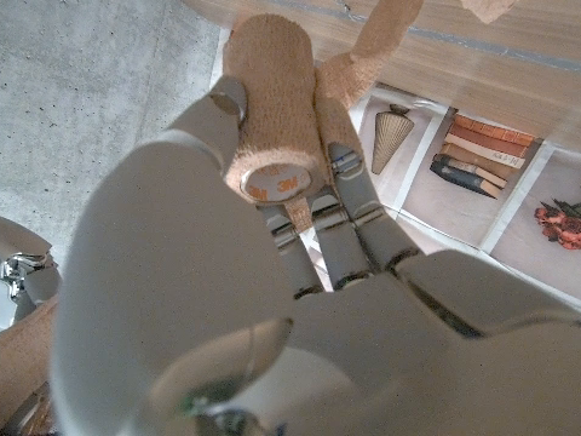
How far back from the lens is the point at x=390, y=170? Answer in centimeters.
61
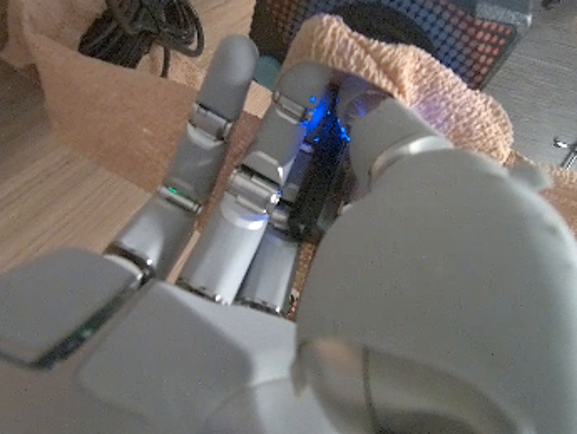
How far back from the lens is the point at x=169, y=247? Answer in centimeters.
10
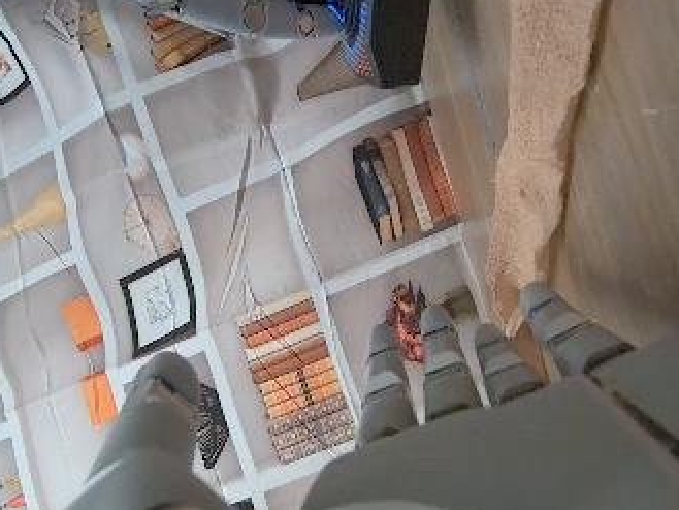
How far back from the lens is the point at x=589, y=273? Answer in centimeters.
19
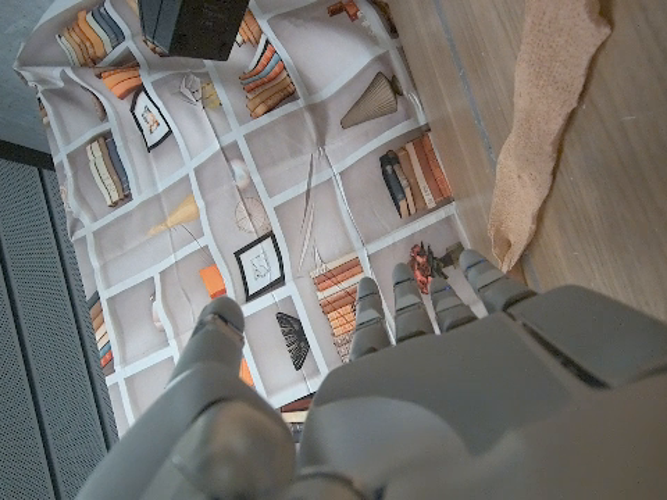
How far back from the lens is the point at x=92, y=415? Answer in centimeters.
137
